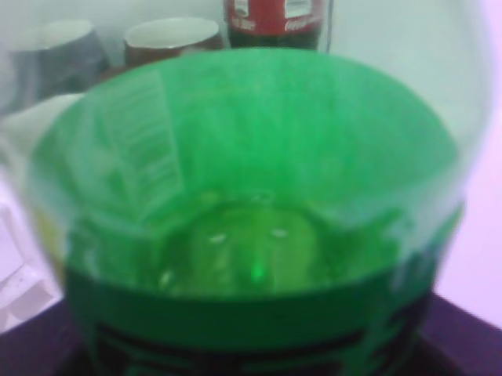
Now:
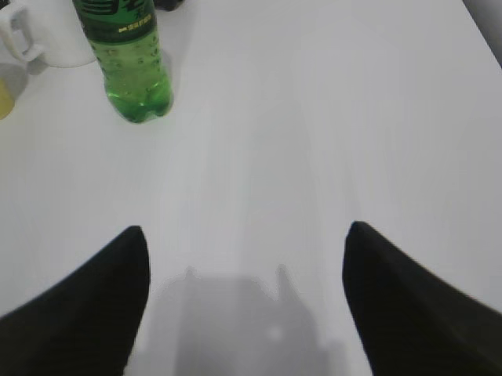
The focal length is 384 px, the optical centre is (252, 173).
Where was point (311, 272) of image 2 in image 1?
out of view
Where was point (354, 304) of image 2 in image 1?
on the gripper
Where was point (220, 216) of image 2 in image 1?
out of view
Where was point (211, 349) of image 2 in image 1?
out of view
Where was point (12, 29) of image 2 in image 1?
out of view
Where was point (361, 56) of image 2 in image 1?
out of view
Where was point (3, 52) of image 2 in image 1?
out of view
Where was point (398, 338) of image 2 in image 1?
on the gripper
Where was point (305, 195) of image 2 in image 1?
out of view
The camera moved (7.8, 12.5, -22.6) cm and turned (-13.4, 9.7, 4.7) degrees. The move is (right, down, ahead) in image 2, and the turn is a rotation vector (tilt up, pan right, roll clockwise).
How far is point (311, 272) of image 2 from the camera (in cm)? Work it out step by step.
Match in image 1: out of view, so can't triangulate
Estimated depth ≈ 25.5 cm
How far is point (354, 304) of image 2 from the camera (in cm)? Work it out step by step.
Match in image 1: it moves with the camera, so can't triangulate
Estimated depth ≈ 11.3 cm
